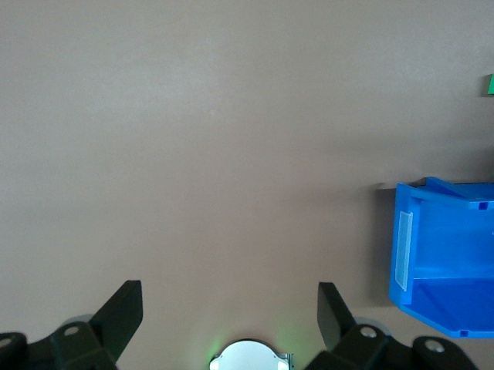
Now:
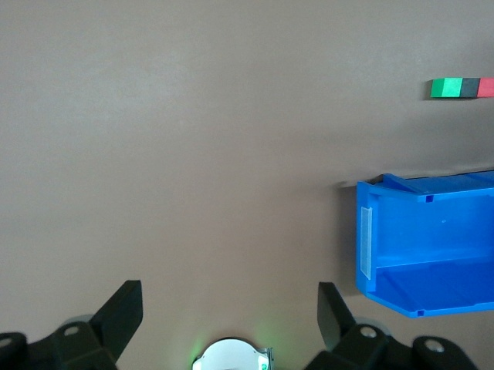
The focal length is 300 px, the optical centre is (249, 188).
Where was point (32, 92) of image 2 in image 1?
[69, 77]
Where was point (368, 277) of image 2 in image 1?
[404, 289]
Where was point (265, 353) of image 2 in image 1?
[286, 359]
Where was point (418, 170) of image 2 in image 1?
[468, 175]
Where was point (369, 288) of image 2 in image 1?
[404, 300]
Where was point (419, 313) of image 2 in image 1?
[462, 333]
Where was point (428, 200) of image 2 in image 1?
[482, 207]
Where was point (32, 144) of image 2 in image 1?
[65, 129]
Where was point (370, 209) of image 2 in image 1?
[410, 214]
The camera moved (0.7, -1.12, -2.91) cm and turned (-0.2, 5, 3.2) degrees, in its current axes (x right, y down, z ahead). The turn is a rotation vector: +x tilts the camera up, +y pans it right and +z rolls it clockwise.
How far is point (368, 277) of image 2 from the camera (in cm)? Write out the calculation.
Match in image 1: (404, 289)
Lens distortion: small
With the camera's turn undone = (404, 289) rotated by (0.2, -5, -3.2) degrees = (377, 276)
Shift in x = 377 - 368 = 9 px, too small to triangulate
Depth ~ 61.5 cm
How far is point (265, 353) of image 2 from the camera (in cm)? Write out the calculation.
Match in image 1: (286, 359)
Lens distortion: small
With the camera's turn undone = (286, 359) rotated by (0.2, -5, -3.2) degrees = (269, 355)
Shift in x = 269 - 265 = 4 px, too small to triangulate
Depth ~ 74.3 cm
